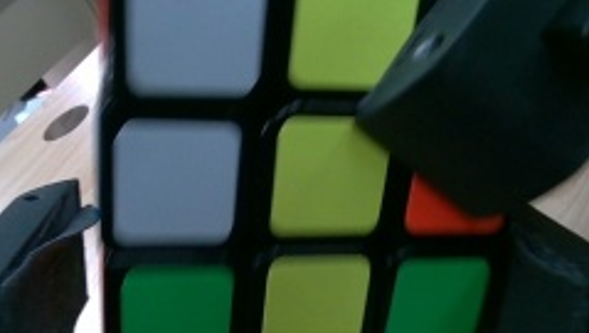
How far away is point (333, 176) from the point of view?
0.10 meters

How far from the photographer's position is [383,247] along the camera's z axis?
10.0cm

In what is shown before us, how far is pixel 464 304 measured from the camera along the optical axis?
86 mm

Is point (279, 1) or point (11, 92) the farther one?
point (11, 92)

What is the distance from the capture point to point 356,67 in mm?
96

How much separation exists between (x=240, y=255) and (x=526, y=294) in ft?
0.15

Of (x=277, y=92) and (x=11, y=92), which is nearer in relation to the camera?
(x=277, y=92)

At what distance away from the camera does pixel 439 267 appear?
0.306ft

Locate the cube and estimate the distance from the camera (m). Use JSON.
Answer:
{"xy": [274, 159], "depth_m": 0.096}

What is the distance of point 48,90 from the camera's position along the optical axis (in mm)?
2204

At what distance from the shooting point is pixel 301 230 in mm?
99

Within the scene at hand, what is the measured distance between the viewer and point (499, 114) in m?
0.06

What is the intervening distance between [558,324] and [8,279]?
7.3 centimetres

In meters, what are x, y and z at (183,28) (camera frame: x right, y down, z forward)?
(-0.018, -0.023, 0.088)

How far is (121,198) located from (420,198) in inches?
2.08

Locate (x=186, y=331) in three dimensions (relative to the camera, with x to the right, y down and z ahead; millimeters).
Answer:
(-20, 31, 97)
